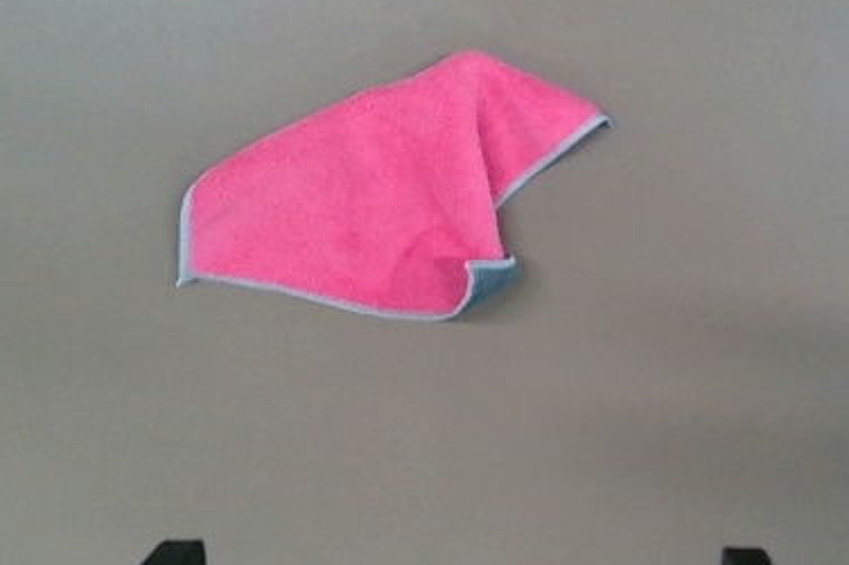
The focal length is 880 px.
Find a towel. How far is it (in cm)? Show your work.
Position in the image: (378, 200)
Edges: (229, 283), (605, 116)
Apparent size = sqrt((605 - 229)**2 + (283 - 116)**2) = 411 px
True size ~ 26.8 cm
Depth = focal length * true size / apparent size = 880 * 26.8 / 411 = 57.4 cm
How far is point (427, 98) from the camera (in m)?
0.544
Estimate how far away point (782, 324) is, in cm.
58.7
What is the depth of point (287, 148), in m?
0.555
